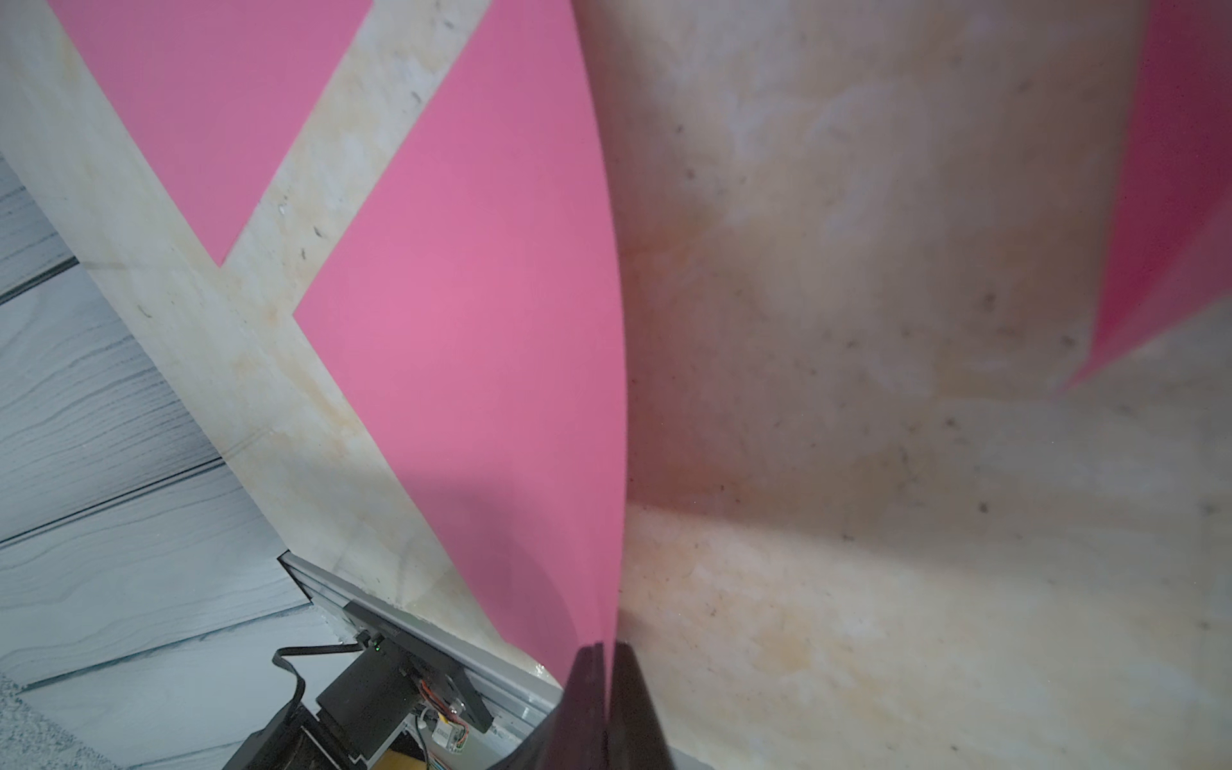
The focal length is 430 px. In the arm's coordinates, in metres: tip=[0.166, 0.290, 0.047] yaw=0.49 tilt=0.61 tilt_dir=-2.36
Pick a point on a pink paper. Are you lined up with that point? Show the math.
Pink paper: at (212, 76)
Spot straight below the gripper: (681, 539)
Gap right in the image: about -0.168 m
Gap up in the image: about 0.097 m
Image right, in the arm's axes = (cos(yaw), sin(yaw)) = (cos(0.49), sin(0.49)) = (0.882, 0.471)
Image up, in the arm's axes = (-sin(yaw), cos(yaw)) = (-0.471, 0.882)
Move = gap right * image right + gap up * image up = -0.168 * (0.882, 0.471) + 0.097 * (-0.471, 0.882) = (-0.194, 0.006) m
New position = tip + move = (0.166, 0.290) + (-0.194, 0.006) = (-0.028, 0.296) m
Length of the move = sqrt((-0.194)^2 + 0.006^2) = 0.194 m
Lined up (within 0.02 m)? 0.194 >= 0.02, so no
